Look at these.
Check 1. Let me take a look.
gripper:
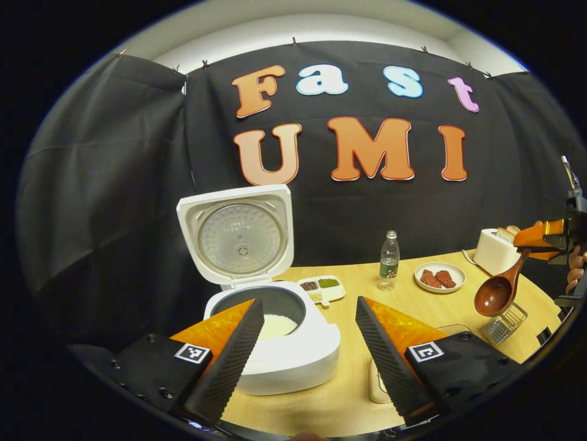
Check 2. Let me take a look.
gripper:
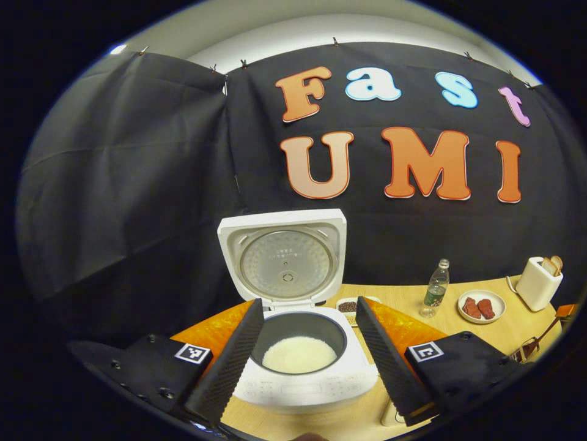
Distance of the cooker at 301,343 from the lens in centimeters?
39.8
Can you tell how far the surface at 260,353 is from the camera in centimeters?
33.9
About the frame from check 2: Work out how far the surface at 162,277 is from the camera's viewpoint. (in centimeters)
57.1
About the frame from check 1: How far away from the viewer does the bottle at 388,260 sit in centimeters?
53.7
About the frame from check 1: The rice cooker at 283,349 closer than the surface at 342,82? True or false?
true
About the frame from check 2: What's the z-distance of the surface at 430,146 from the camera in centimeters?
53.4
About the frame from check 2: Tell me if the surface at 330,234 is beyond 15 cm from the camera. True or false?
true
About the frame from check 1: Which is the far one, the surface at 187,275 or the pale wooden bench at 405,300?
surface at 187,275
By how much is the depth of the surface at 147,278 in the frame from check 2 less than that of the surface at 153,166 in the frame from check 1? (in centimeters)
14.1
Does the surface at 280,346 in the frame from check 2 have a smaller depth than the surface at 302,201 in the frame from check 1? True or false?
true
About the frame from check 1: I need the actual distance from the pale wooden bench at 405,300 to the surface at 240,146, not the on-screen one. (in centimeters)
97.0
